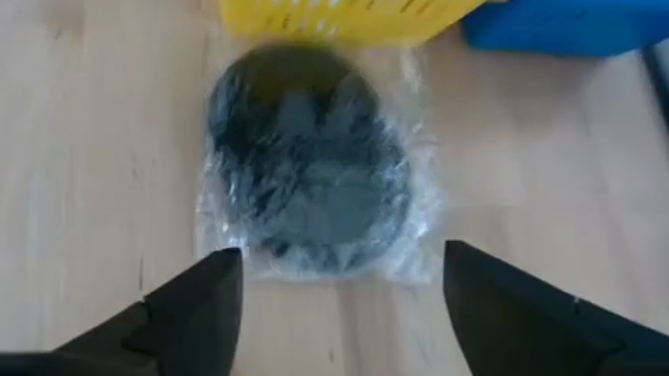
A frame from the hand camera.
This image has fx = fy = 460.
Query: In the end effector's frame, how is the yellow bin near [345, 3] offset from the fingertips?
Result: 0.007 m to the right / 0.058 m up / 0.085 m forward
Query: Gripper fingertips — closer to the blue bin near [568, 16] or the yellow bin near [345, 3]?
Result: the yellow bin
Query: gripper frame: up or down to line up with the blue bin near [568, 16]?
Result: up
